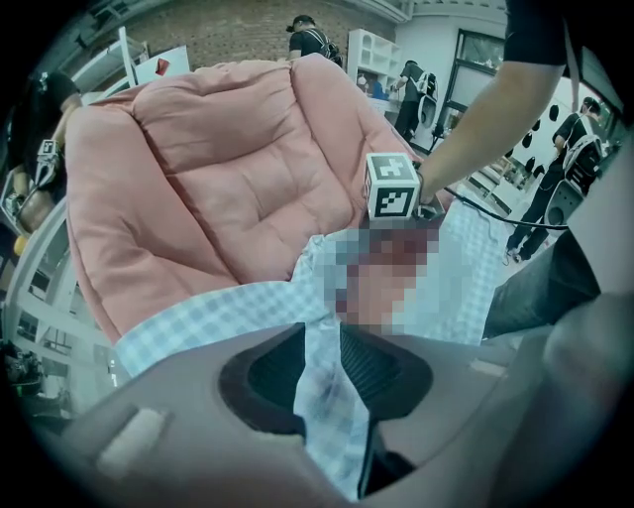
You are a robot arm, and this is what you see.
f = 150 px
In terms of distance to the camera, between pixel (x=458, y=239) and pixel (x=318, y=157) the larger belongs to pixel (x=318, y=157).
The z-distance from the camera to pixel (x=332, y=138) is 0.332 m.
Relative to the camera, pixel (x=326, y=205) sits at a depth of 0.376 m.
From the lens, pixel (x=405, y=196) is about 0.179 m away.
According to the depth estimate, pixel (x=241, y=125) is 0.227 m from the camera.
